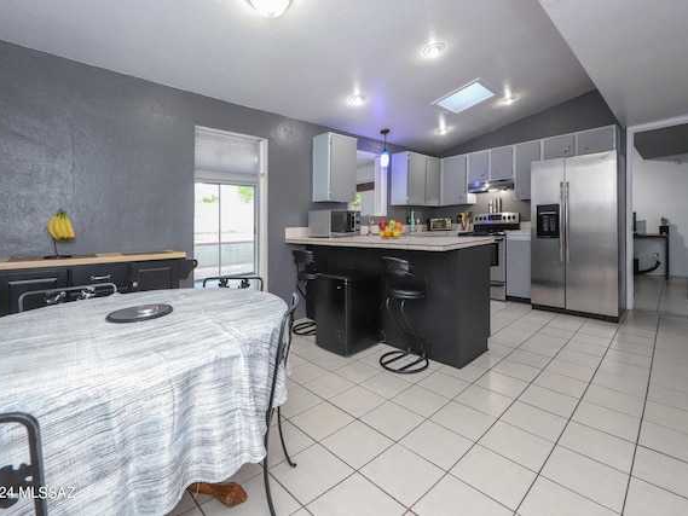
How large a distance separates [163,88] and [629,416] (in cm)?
439

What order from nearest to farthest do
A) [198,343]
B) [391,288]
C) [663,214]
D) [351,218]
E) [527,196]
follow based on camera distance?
1. [198,343]
2. [391,288]
3. [351,218]
4. [527,196]
5. [663,214]

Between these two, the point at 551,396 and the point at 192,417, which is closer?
the point at 192,417

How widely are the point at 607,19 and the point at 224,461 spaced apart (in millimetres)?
3254

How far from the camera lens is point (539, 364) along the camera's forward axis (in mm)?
2680

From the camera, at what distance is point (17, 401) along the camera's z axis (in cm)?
76

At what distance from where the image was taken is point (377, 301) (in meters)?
3.20

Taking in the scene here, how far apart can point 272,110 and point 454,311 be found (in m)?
2.94

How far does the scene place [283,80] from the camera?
324 cm

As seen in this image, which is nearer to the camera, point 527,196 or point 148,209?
point 148,209

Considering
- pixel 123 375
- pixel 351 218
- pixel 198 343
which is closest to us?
pixel 123 375

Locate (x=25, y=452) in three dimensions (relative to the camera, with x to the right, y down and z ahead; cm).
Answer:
(-71, 44, 77)

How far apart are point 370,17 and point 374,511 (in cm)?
313

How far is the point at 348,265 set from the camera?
360 cm

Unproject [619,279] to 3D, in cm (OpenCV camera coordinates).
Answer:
(343, 27, 396)

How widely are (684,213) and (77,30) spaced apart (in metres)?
9.47

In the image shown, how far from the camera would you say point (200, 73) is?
9.83 ft

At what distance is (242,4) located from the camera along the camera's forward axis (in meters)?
2.28

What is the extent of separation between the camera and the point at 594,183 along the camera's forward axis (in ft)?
12.6

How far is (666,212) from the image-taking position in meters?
6.45

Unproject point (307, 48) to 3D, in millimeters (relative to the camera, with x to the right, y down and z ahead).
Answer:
(-299, -1767, 2799)

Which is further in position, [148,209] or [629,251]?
[629,251]

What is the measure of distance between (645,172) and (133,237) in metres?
9.12
